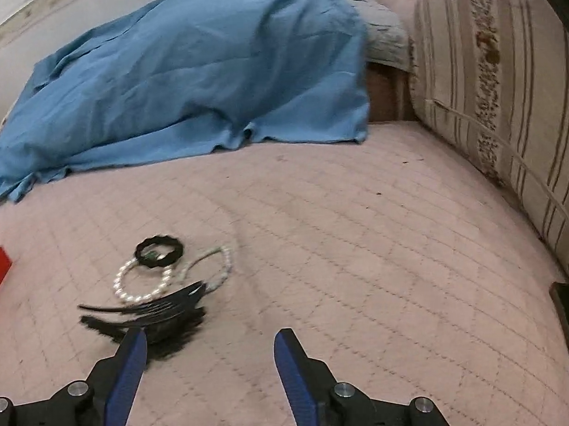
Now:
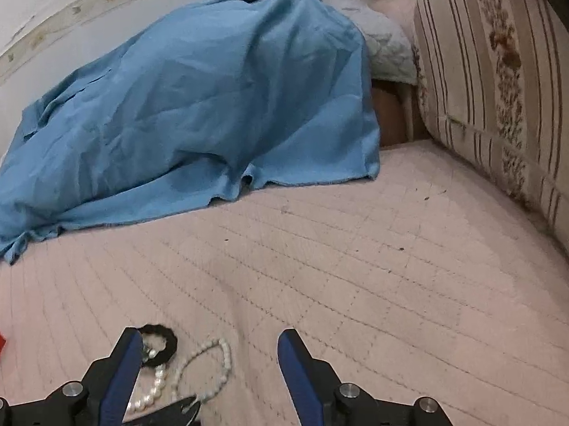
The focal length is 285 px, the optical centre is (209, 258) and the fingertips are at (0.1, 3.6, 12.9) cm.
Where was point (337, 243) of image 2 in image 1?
[325, 184]
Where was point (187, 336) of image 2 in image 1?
[192, 244]
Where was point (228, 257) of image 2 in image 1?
[229, 189]
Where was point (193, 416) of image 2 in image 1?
[198, 301]
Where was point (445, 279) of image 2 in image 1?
[415, 218]
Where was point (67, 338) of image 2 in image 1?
[77, 255]
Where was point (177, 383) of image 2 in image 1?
[182, 279]
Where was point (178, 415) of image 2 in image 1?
[185, 297]
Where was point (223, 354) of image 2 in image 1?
[224, 257]
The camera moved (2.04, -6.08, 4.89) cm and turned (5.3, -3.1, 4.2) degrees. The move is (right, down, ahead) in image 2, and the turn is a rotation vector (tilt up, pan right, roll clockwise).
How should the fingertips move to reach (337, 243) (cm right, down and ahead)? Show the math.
Same point in image 1: (325, 184)
Lens distortion: too large to triangulate
Depth ≈ 29.8 cm
Right of the camera ≈ 14.4 cm
Down from the camera ≈ -1.7 cm
From the fingertips = (right, down, depth) - fingertips = (14.4, -1.7, 29.8) - (0.1, 3.6, 12.9) = (14.3, -5.3, 16.9) cm
Between the fingers? no
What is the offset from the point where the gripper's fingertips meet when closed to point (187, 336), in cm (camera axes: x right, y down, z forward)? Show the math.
Same point in image 1: (192, 244)
Lens distortion: small
With the camera's turn undone = (192, 244) rotated by (-5.3, 3.1, -4.2) degrees = (207, 271)
Disparity in y = 271 - 336 = -65 px
Pixels from centre = 271 - 258 = 13 px
Depth = (focal length * move down - pixels from centre * move ahead) / disparity = (285 * (-6.08) - 13 * 4.89) / (-65) = (-1732.8 - 63.57) / (-65) = -1796.37 / (-65) = 27.6 cm
Right of the camera ≈ -2.2 cm
Down from the camera ≈ 7.7 cm
From the fingertips = (right, down, depth) - fingertips = (-2.2, 7.7, 27.6) - (0.1, 3.6, 12.9) = (-2.3, 4.1, 14.7) cm
Between the fingers? no
